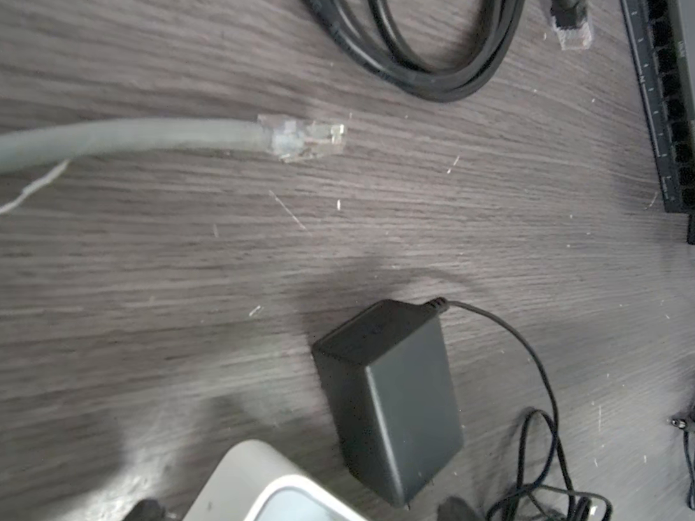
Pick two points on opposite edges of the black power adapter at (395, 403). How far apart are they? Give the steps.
Real size ≈ 4.1 cm
Edges: (329, 410), (455, 397)
Apparent size = √((455 − 329)² + (410 − 397)²) = 127 px
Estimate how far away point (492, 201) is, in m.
0.184
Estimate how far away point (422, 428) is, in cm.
13.3
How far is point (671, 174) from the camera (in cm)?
27.3
